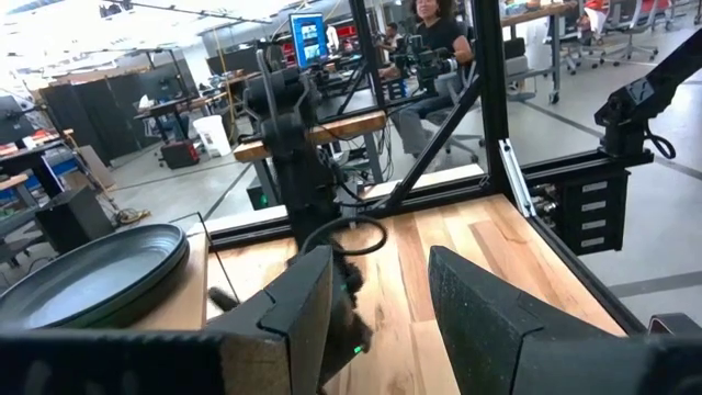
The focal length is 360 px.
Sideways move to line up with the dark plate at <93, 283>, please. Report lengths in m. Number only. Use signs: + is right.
-0.315
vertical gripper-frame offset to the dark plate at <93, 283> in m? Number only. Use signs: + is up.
-0.175
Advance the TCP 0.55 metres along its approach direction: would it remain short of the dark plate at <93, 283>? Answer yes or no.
no
